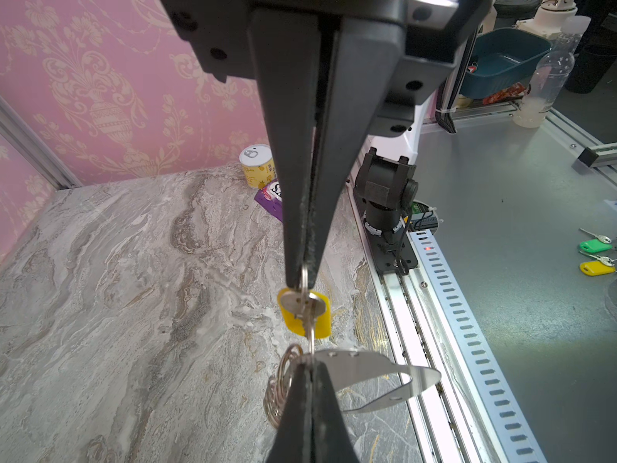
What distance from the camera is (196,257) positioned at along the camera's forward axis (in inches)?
19.50

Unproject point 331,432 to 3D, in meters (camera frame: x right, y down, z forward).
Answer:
(0.006, 0.046, 0.064)

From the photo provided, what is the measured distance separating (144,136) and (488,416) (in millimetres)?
833

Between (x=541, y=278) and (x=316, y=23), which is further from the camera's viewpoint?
(x=541, y=278)

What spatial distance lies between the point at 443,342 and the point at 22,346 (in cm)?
64.6

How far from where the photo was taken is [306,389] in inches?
3.11

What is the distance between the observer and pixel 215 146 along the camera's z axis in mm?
695

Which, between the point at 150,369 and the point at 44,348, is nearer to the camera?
the point at 150,369

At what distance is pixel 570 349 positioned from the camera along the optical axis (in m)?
0.34

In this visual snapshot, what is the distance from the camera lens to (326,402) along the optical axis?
74 mm

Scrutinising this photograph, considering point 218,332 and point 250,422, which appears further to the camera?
point 218,332

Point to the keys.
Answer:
(300, 302)

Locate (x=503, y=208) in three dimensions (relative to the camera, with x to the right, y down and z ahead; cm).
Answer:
(37.4, -4.1, 49.1)

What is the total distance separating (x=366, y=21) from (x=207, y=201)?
0.57m

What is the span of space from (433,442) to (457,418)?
0.130 feet

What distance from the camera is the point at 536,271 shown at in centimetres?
41.1

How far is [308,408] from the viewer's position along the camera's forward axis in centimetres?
7.3

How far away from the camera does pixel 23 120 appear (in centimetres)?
59.4

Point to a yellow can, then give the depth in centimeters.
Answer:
(255,166), 54.8 centimeters

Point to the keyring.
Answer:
(361, 369)
